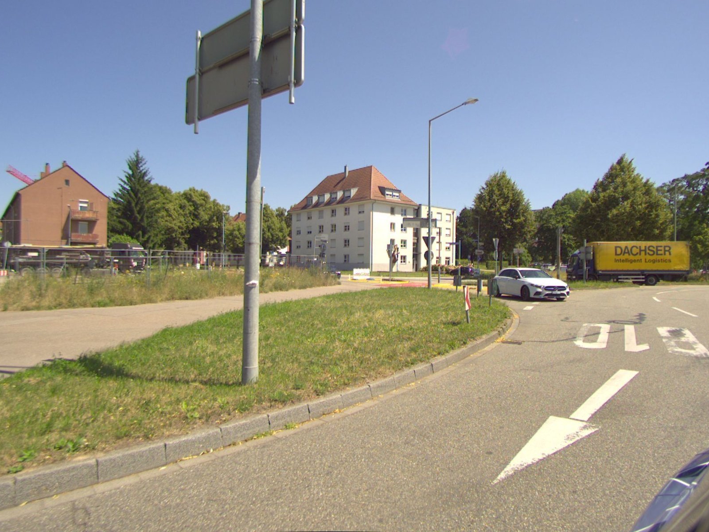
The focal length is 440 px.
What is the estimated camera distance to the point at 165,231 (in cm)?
7016

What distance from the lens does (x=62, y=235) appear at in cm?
5289

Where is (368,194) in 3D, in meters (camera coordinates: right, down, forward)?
(2.19, -11.56, 73.76)

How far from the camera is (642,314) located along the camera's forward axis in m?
13.0

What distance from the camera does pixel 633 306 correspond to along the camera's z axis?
51.6 ft

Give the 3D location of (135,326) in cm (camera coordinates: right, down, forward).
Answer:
(-530, 142, 1040)

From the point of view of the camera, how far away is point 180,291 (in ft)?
56.2

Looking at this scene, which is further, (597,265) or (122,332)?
(597,265)

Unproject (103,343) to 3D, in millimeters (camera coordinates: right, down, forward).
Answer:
(-4869, 1441, 8295)

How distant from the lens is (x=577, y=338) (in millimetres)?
9130

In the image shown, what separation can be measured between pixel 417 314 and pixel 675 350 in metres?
5.92

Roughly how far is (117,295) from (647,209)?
1726 inches

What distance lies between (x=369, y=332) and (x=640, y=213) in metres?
42.1

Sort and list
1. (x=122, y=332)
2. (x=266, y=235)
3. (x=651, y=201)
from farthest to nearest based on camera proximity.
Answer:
(x=266, y=235)
(x=651, y=201)
(x=122, y=332)

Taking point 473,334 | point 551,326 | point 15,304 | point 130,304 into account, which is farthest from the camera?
point 130,304

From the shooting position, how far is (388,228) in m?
73.6

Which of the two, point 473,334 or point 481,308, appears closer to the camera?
point 473,334

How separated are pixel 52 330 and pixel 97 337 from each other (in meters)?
1.49

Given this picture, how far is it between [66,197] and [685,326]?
6167 cm

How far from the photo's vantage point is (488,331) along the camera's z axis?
9.15 m

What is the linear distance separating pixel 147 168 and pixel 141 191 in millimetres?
4112

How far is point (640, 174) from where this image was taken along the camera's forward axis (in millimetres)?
42162

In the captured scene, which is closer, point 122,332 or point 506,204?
point 122,332
